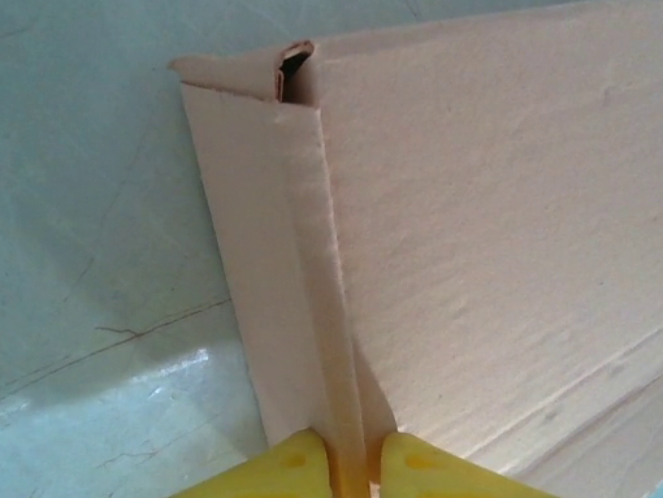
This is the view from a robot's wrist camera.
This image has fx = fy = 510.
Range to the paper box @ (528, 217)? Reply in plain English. The range from the camera to the paper box @ (528, 217) is 93 millimetres.
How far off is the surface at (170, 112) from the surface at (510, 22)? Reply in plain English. In the real scene, the surface at (510, 22) and the surface at (170, 112) are separated by 59 millimetres, point to point.
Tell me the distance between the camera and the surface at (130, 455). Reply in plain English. The distance from the camera to the surface at (130, 455) is 108 millimetres.
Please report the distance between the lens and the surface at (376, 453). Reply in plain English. The distance between the lens and the surface at (376, 453) is 89 millimetres.
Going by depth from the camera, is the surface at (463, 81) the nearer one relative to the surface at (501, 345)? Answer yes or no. yes
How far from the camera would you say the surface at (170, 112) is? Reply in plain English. The photo places the surface at (170, 112) at a depth of 92 millimetres.
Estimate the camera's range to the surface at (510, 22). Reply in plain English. Judging by eye, the surface at (510, 22) is 79 millimetres from the camera.
